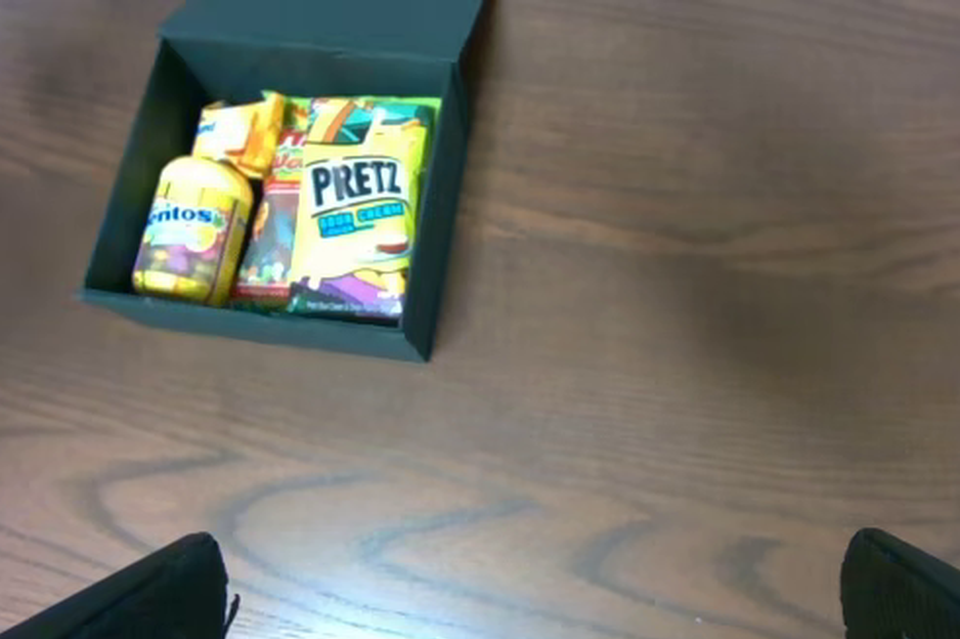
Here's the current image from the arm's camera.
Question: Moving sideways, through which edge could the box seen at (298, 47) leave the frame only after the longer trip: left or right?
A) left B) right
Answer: B)

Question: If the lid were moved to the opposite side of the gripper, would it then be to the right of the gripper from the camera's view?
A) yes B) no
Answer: A)

